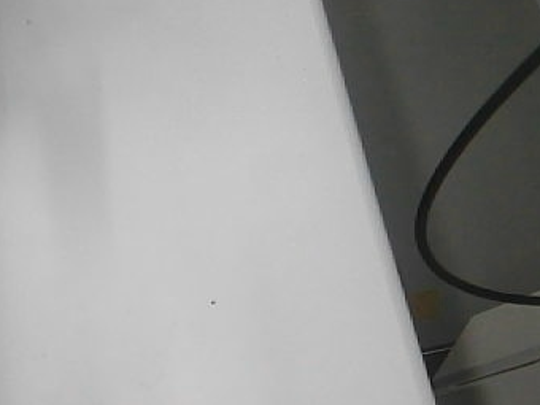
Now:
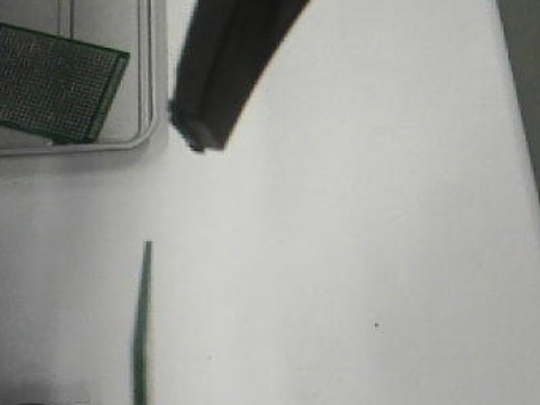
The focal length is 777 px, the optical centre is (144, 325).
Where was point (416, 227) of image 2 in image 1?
[246, 199]
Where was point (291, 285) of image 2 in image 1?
[124, 270]
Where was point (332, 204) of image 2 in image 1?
[160, 183]
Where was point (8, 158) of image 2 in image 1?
out of view
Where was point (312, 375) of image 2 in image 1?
[150, 362]
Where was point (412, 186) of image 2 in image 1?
[238, 158]
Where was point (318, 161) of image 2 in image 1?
[143, 140]
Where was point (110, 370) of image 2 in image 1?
out of view
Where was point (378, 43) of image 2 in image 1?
[196, 15]
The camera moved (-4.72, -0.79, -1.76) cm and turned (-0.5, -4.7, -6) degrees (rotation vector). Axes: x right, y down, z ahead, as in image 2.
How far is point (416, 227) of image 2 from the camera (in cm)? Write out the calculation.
In image 1: (246, 199)
Lens distortion: small
Corrected for the turn = (246, 199) rotated by (0.5, 4.7, 6) degrees = (325, 205)
Shift in x = 325 - 416 = -91 px
Pixels from centre = 325 - 144 = 181 px
Depth = (focal length * move right - pixels from centre * move ahead) / shift = (777 * (-4.72) - 181 * (-1.76)) / (-91) = (-3667.44 - (-318.56)) / (-91) = -3348.88 / (-91) = 36.8 cm
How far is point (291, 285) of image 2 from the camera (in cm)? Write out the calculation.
In image 1: (124, 270)
Lens distortion: small
Corrected for the turn = (124, 270) rotated by (0.5, 4.7, 6) degrees = (194, 265)
Shift in x = 194 - 291 = -97 px
Pixels from centre = 194 - 144 = 50 px
Depth = (focal length * move right - pixels from centre * move ahead) / shift = (777 * (-4.72) - 50 * (-1.76)) / (-97) = (-3667.44 - (-88)) / (-97) = -3579.44 / (-97) = 36.9 cm
